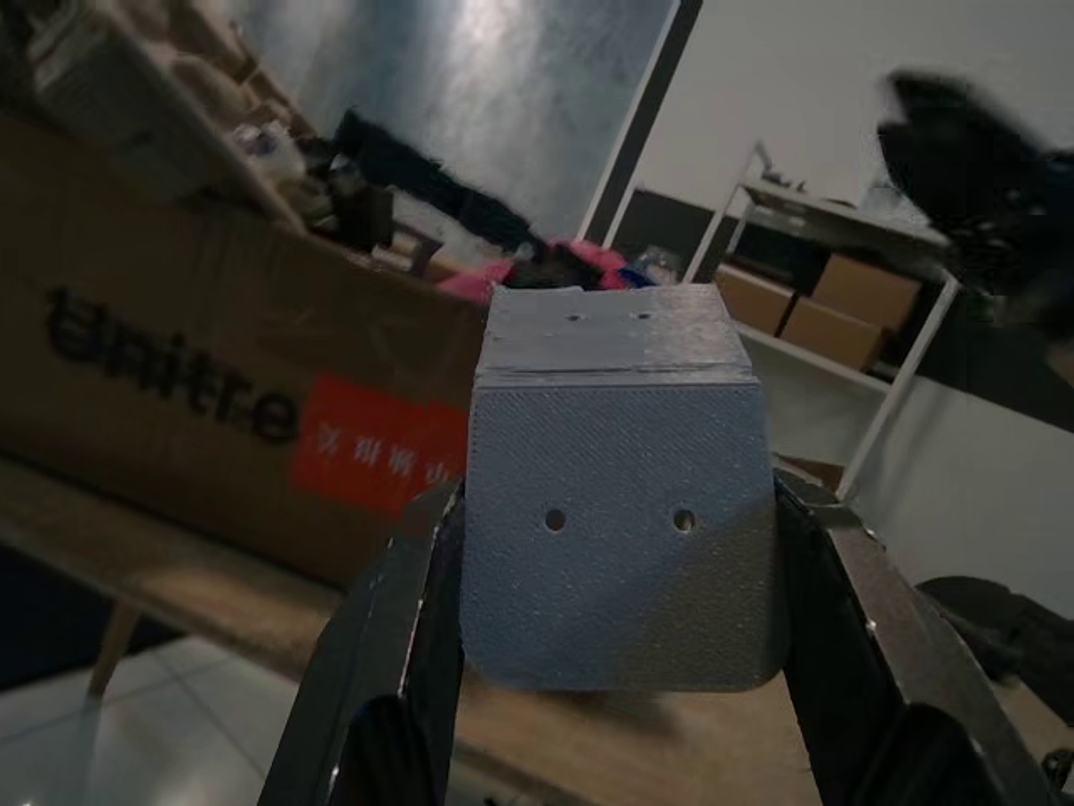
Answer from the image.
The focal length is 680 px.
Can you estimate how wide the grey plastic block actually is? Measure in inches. roughly 1.7 inches
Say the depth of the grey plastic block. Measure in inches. roughly 3.7 inches
